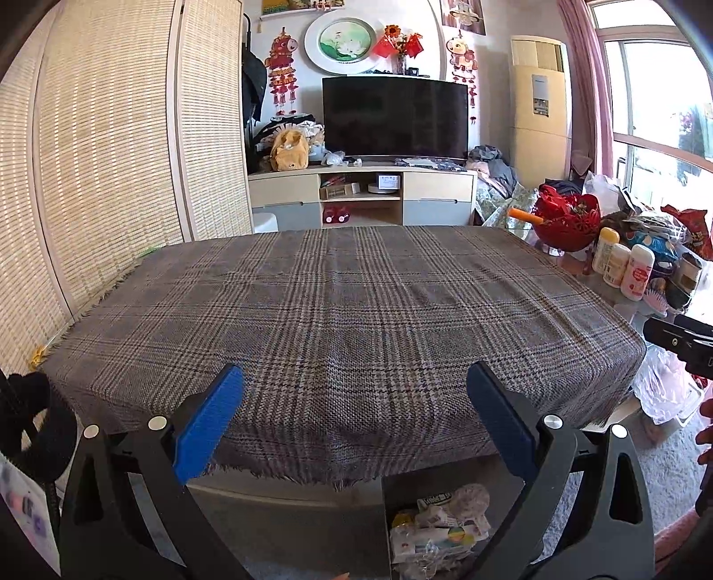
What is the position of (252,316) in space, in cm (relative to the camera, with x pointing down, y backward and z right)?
(3.8, -34.8, -14.1)

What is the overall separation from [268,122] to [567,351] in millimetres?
2185

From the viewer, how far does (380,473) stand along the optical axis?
26.8cm

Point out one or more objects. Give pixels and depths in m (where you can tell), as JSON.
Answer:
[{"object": "dark bin", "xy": [387, 513], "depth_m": 0.372}, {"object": "TV", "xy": [394, 118], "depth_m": 1.682}, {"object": "woven screen", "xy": [111, 156]}, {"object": "brown plaid cloth", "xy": [339, 312], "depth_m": 0.352}]

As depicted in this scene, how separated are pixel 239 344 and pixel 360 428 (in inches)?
6.84

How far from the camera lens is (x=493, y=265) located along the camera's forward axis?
0.471 meters

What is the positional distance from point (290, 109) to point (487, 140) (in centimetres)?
160.0

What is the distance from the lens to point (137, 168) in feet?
1.799

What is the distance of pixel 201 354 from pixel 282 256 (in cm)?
28.4

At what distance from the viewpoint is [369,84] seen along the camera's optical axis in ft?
5.109

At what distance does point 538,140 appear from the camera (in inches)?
56.53

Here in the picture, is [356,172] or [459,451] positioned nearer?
[459,451]

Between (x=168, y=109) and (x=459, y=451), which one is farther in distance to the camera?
(x=168, y=109)

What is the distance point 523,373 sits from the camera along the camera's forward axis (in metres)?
0.240

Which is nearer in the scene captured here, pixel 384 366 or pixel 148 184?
pixel 384 366

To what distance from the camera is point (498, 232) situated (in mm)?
647

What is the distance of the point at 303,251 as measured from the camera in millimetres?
543

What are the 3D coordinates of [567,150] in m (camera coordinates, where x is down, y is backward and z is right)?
(-0.984, -1.346, 1.513)
